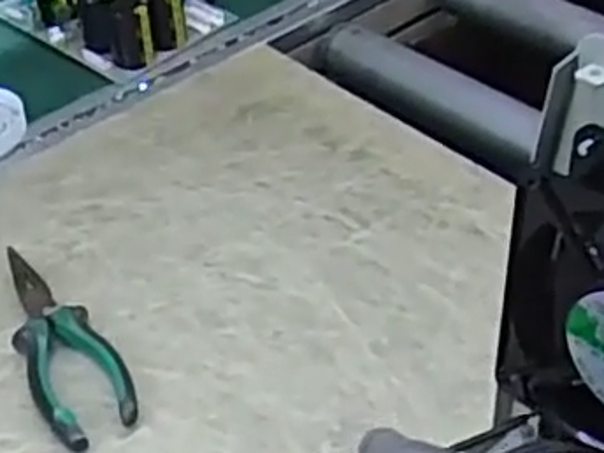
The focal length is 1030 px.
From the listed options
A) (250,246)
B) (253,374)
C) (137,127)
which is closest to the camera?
(253,374)

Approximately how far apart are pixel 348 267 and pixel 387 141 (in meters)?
0.127

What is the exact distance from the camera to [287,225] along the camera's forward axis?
2.188 ft

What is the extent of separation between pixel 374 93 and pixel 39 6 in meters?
0.295

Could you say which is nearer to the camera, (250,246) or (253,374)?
(253,374)

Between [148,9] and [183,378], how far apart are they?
0.335 meters

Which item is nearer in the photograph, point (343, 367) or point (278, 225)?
point (343, 367)

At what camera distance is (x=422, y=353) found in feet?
1.919

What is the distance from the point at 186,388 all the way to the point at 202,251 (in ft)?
0.356

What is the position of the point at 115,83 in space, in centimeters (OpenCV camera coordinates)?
(-14.8, -11.3, 80.0)

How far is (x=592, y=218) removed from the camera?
0.390 meters

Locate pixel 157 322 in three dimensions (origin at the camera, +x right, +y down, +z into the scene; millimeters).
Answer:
(-86, 56, 607)

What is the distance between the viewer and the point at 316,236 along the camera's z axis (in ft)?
2.162

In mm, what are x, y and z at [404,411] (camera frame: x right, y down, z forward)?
(55, 99, 556)

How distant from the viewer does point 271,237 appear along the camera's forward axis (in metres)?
0.659

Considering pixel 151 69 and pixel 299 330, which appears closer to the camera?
pixel 299 330

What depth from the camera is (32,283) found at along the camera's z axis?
0.619 metres

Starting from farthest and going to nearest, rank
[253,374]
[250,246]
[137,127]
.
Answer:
[137,127] → [250,246] → [253,374]

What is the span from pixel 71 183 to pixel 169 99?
4.41 inches

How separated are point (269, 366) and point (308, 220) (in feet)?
0.396

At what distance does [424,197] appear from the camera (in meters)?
0.681

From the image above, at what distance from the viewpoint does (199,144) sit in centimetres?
72.8

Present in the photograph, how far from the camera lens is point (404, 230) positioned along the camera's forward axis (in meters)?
0.659
